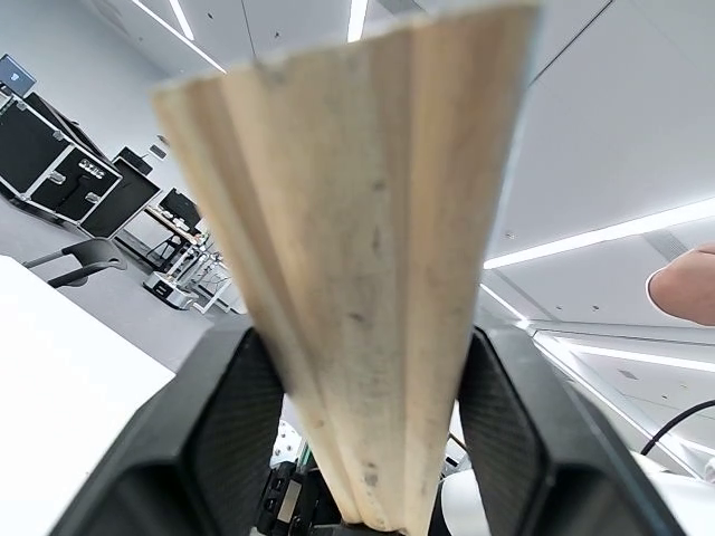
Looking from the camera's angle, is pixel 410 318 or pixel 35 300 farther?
pixel 35 300

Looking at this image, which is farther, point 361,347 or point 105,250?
point 105,250

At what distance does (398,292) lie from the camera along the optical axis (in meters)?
0.061

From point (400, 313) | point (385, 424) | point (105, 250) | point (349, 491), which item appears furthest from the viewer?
point (105, 250)

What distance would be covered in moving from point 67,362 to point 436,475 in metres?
0.580

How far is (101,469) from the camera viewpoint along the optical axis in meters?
0.048

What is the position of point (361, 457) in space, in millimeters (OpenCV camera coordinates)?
(-1, 46, 94)

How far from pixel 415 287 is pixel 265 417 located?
0.046 meters

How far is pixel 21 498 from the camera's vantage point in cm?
27.1

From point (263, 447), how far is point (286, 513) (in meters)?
0.147

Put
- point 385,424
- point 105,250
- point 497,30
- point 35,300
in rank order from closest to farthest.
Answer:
point 497,30, point 385,424, point 35,300, point 105,250

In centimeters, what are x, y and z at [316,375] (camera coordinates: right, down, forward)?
(-1.1, 1.9, 7.5)

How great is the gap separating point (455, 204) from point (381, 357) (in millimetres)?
34

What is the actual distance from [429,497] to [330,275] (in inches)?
3.61

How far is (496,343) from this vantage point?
67 millimetres

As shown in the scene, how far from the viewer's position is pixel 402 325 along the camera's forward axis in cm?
6.5

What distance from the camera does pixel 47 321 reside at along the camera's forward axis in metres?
0.534

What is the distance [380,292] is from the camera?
61mm

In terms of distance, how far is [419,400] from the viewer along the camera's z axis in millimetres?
77

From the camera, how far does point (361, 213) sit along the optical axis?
53mm

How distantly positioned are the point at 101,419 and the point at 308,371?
1.618ft

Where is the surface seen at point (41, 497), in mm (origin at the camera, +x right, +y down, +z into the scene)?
(-278, 177, 285)
